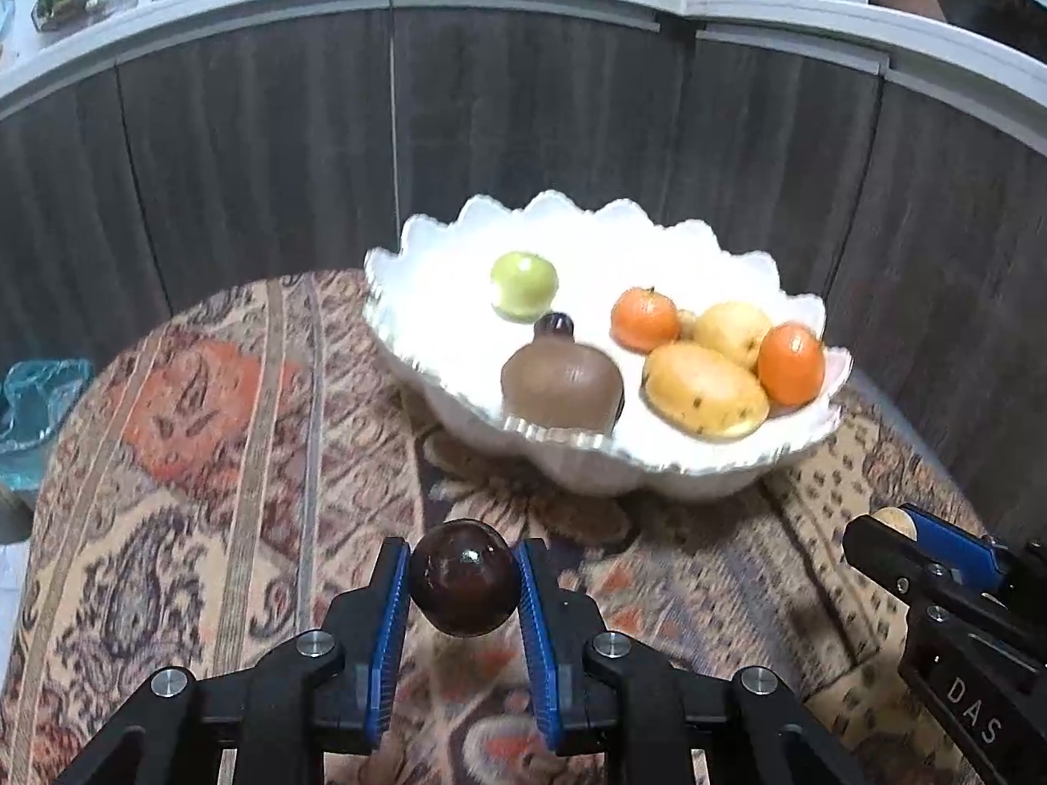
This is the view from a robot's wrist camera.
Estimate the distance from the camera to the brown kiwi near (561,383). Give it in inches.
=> That's 8.5 inches.
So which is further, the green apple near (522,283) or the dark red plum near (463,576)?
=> The farther one is the green apple.
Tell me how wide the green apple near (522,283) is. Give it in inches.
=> 1.6 inches
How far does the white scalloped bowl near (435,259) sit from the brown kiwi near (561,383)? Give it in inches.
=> Around 6.0 inches, point to point.
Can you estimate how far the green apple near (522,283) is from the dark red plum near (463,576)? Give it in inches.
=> Close to 9.5 inches.
